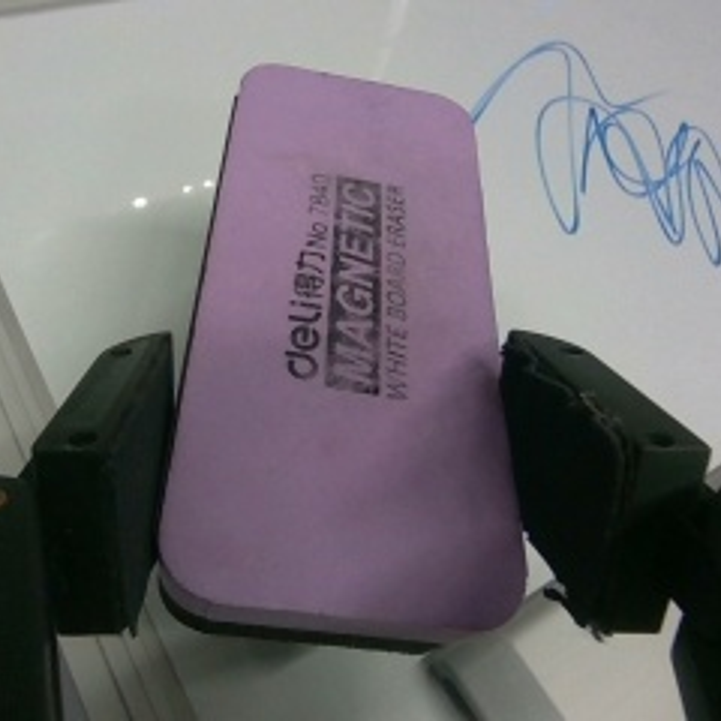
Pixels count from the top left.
the purple eraser @ [343, 536] is the destination; in depth from the camera, the whiteboard @ [689, 112] goes closer
The horizontal direction the purple eraser @ [343, 536] must move in the image to reach the whiteboard @ [689, 112] is right.
Vertical direction of the whiteboard @ [689, 112] from the purple eraser @ [343, 536] in the frame: up
